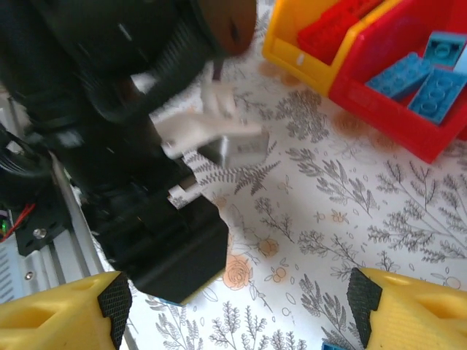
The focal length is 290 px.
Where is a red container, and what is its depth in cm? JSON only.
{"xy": [403, 30], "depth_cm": 28.5}
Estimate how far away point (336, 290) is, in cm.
23.3
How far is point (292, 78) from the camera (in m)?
0.37
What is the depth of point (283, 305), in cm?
24.0
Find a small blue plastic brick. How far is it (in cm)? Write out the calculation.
Location: (401, 79)
Opposite edges: (392, 66), (410, 93)
Apparent span = √((410 − 392)² + (93 − 66)²) = 32 px
True span ≈ 3.5 cm
Distance = focal length × true span ÷ apparent span = 290 × 3.5 ÷ 32 = 31.7 cm
